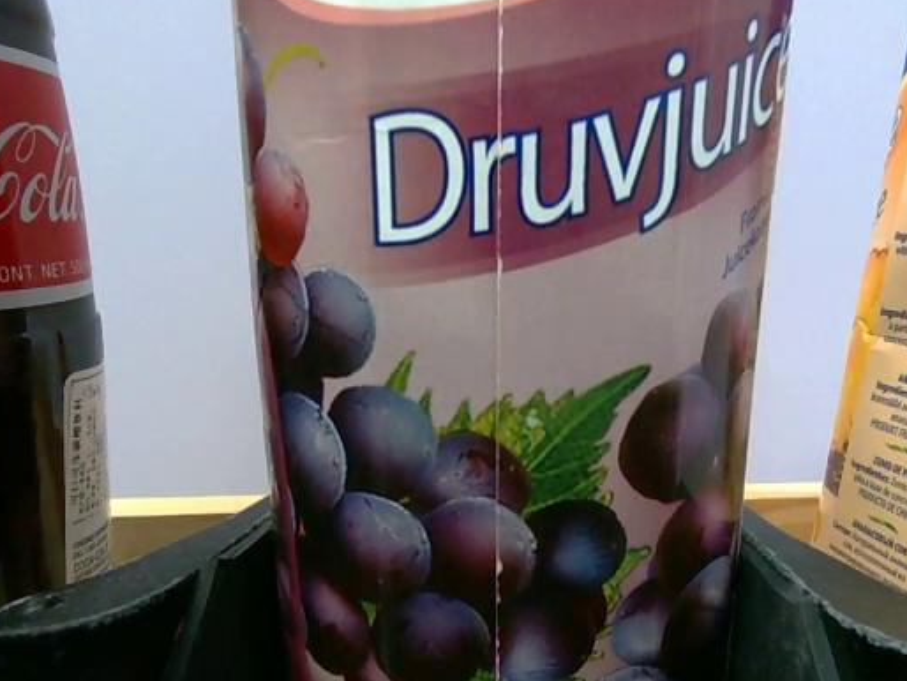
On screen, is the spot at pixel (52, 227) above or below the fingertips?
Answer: above
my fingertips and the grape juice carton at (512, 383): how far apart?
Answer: about 8.1 cm
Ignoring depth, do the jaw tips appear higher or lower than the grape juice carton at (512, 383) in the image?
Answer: lower
